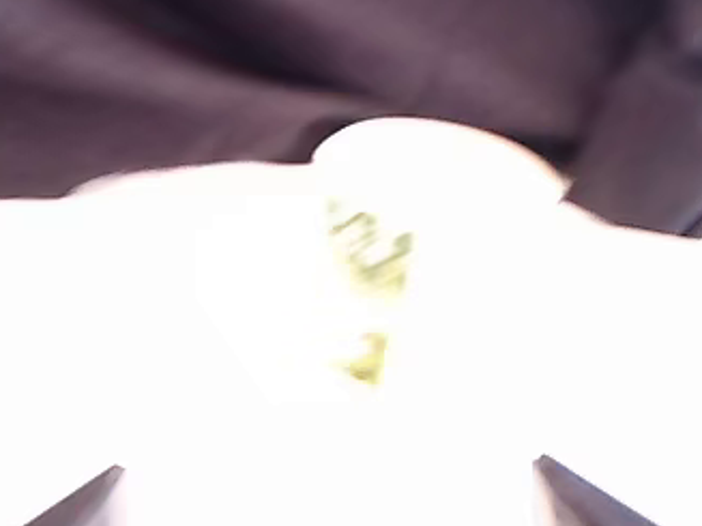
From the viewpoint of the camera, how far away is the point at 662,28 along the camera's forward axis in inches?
20.78

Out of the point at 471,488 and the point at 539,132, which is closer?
the point at 471,488

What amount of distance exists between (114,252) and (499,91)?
241mm

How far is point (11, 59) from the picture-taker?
420 mm

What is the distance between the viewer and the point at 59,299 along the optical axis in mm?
385

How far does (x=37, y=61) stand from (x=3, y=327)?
0.435 ft

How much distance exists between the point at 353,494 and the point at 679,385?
17.0cm

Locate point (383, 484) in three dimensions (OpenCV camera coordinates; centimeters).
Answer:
(1.0, 7.3, 32.2)

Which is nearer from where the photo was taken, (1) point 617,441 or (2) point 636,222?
(1) point 617,441

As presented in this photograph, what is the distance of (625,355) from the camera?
0.428 meters

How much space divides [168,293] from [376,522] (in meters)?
0.146

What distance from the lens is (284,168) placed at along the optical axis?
0.538 meters

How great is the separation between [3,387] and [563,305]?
253 mm

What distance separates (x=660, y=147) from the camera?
0.529 m

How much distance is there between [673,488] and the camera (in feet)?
1.150

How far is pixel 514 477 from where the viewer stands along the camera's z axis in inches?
13.25

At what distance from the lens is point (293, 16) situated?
48.6 cm

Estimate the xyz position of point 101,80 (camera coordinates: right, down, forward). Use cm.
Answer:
(-11.6, -8.5, 44.7)

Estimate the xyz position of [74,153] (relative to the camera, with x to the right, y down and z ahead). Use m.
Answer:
(-0.135, -0.053, 0.465)

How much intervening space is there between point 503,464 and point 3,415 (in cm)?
17.2

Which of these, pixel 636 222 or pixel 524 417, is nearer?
pixel 524 417
